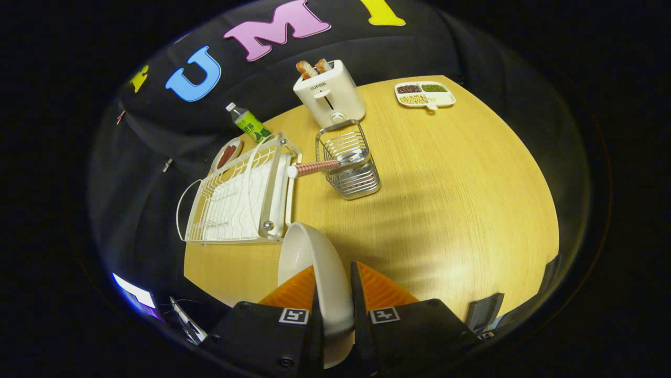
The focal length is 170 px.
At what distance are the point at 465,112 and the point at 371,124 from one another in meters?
0.242

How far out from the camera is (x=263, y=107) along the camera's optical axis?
0.601m

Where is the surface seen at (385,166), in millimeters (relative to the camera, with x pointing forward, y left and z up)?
(291, -80, 59)

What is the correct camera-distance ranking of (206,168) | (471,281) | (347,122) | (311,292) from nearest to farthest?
(311,292)
(471,281)
(347,122)
(206,168)

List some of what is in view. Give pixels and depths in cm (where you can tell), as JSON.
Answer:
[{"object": "metal wire basket", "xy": [352, 160]}, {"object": "white wire dish rack", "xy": [236, 197]}, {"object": "wooden table", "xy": [445, 210], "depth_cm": 21.3}, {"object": "white plate", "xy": [315, 262]}, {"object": "red-and-white patterned handle", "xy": [315, 167], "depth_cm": 18.6}, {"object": "green-labelled bottle", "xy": [248, 123], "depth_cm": 40.7}]

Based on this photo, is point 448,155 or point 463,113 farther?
point 463,113

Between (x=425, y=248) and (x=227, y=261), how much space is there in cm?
44.1

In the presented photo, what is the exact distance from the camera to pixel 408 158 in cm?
28.0

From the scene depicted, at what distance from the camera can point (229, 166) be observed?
1.389 ft

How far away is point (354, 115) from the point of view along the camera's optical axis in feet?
1.157

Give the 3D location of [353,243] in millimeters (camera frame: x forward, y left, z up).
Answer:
(247, -20, -82)

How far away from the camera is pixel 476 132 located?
242mm

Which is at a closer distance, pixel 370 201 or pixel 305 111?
pixel 370 201

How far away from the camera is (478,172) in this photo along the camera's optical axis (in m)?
0.212

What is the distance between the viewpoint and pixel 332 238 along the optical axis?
0.265 meters

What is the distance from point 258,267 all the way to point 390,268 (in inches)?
10.11

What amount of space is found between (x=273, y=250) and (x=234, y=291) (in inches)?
7.20

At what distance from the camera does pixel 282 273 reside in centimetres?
20.5
